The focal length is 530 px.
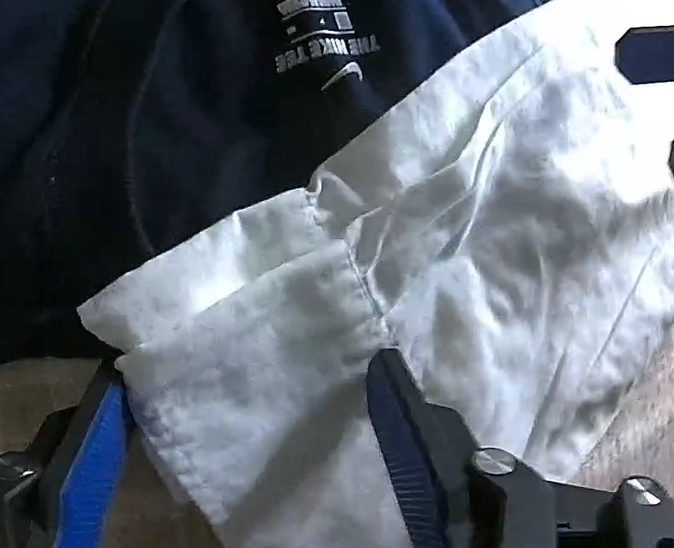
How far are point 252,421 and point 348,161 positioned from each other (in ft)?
0.232

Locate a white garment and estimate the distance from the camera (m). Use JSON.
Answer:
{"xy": [438, 224], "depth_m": 0.146}

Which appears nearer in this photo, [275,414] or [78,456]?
[78,456]

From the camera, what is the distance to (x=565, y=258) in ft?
0.544

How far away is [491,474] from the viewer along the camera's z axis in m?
0.078

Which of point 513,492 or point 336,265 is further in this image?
point 336,265

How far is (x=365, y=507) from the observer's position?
4.86 inches

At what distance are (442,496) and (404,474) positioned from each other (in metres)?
0.018

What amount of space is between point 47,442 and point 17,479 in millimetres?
13

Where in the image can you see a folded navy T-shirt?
[8,1]

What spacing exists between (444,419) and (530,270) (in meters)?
0.082

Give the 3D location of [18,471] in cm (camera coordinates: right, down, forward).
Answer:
(-4.9, 3.3, 6.9)

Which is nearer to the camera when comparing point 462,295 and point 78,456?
point 78,456

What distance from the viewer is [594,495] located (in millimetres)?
78

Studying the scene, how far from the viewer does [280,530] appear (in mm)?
122

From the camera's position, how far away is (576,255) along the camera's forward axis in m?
0.168

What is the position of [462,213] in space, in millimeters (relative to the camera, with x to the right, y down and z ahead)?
(37, -17, 151)

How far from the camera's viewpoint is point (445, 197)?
0.483 feet

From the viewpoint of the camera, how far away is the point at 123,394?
106 mm
